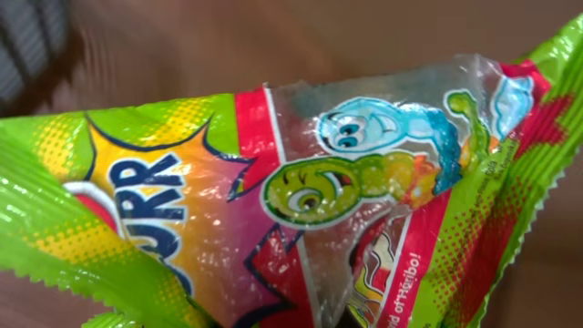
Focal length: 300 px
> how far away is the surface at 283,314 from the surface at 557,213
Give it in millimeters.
They're about 895 millimetres apart.
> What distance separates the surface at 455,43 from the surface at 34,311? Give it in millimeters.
roughly 673 millimetres
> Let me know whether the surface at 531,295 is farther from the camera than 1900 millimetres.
No
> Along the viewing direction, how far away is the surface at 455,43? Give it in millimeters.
Looks like 463 millimetres.
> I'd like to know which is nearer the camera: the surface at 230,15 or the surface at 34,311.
Closer: the surface at 34,311
